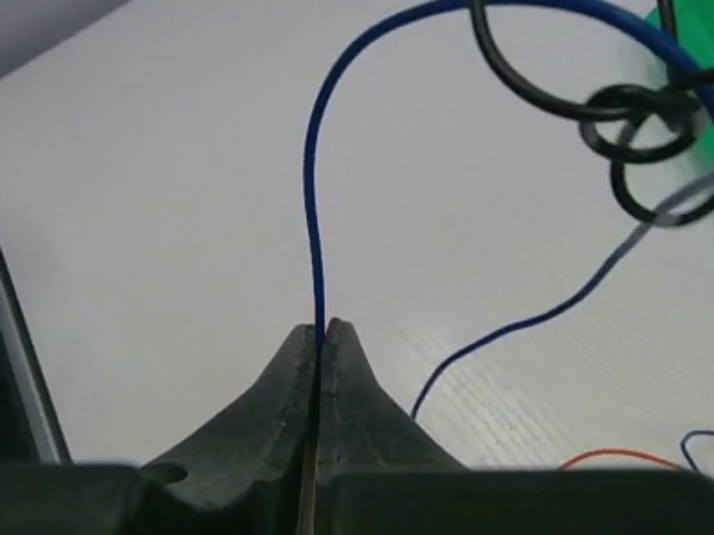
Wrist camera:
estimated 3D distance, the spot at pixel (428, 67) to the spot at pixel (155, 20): 236 mm
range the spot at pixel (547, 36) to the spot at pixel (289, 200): 192 mm
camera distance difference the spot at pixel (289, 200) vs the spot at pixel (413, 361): 71 mm
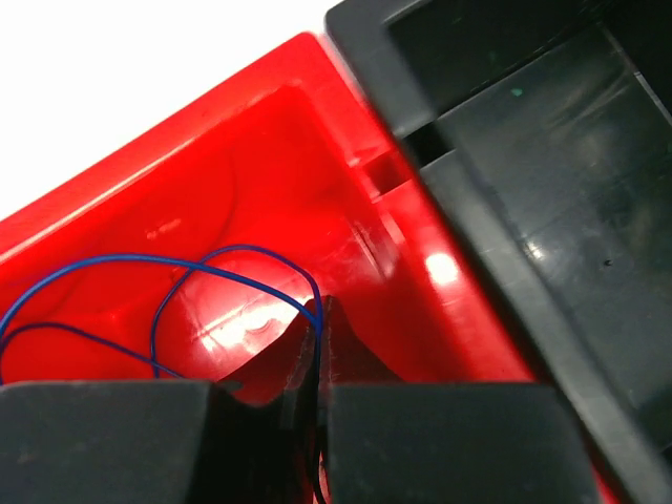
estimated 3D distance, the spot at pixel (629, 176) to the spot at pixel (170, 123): 155 mm
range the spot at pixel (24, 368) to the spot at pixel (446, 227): 121 mm
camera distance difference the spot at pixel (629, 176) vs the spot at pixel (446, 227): 70 mm
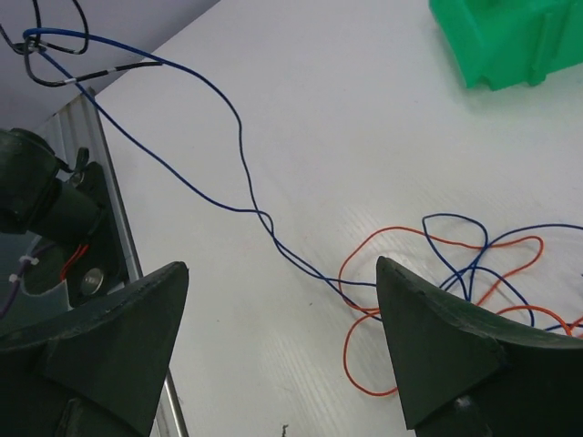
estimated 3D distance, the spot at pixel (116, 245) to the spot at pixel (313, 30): 343 mm
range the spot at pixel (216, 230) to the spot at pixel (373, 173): 160 mm
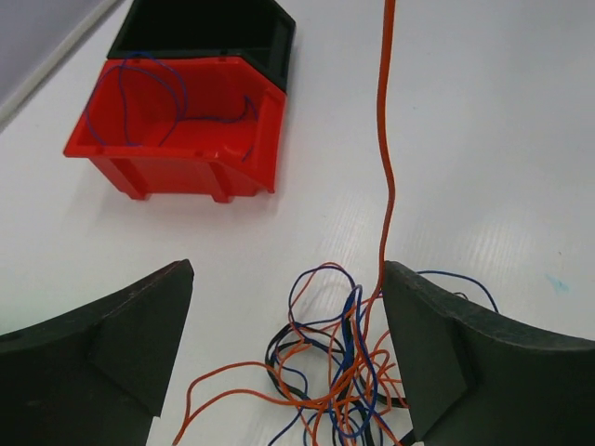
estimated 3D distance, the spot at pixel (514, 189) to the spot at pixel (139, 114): 394 mm
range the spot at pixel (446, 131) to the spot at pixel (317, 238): 183 mm
